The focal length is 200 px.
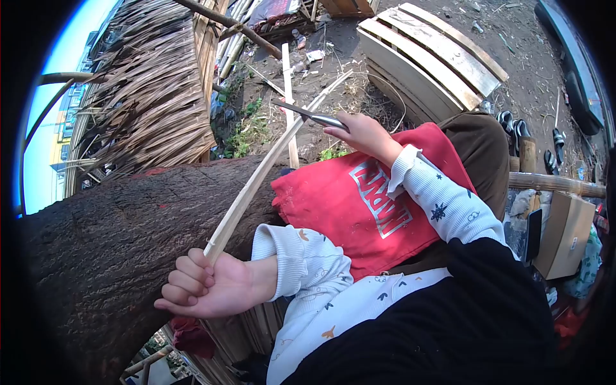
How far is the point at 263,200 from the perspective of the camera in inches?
18.39

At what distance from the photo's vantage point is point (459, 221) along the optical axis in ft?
0.862

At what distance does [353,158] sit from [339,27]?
122.1 centimetres

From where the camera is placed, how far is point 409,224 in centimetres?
39.8

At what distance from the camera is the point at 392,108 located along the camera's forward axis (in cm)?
94.2

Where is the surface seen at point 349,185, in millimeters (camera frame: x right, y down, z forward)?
(58, -11, 394)

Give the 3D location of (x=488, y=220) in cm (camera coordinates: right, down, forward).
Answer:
(27.5, 4.9, 23.3)

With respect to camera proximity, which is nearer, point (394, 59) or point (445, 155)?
point (445, 155)

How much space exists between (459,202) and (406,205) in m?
0.140

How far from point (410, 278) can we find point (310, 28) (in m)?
1.664

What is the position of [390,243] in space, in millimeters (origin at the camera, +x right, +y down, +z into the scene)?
(150, 114, 396)

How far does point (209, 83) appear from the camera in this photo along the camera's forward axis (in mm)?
722

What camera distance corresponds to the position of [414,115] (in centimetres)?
81.7

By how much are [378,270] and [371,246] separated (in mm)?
60

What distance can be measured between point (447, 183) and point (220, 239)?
1.151 feet

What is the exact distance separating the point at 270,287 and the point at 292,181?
0.229m

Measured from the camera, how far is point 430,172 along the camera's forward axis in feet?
1.009

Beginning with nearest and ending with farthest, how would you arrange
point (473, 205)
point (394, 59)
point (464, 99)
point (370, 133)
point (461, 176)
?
point (473, 205) < point (461, 176) < point (370, 133) < point (464, 99) < point (394, 59)

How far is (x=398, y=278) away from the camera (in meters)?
0.316

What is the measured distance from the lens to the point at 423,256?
0.374 m

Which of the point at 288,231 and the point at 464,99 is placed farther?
the point at 464,99

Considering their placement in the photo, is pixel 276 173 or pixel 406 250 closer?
pixel 406 250

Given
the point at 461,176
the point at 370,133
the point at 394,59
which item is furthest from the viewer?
the point at 394,59
